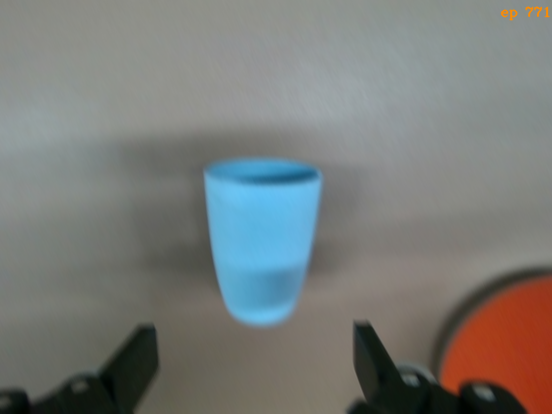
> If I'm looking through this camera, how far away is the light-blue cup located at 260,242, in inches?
8.4
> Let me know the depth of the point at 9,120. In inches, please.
10.1
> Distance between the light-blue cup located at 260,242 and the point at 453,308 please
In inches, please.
7.4
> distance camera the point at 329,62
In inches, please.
9.5
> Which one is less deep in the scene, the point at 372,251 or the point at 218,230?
point at 218,230
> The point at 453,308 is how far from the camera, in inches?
11.2
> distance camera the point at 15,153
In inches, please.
10.3
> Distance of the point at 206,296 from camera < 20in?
Yes.
